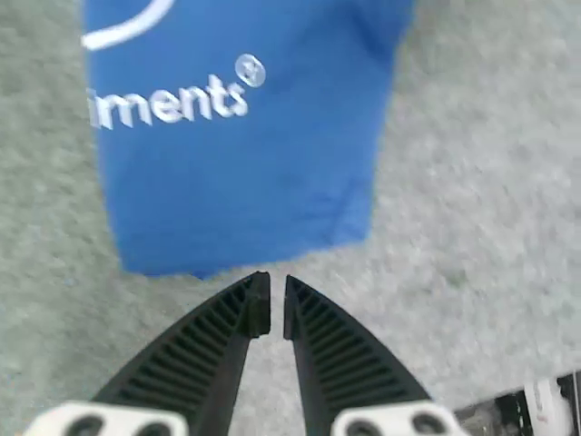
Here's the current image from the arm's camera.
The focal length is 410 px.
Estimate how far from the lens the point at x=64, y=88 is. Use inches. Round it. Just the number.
8

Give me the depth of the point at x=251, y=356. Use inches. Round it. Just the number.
10

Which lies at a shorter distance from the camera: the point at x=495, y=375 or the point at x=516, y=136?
point at x=516, y=136

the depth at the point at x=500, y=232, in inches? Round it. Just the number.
10

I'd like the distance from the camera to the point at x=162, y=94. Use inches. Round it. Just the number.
7

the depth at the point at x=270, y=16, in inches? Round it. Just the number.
7

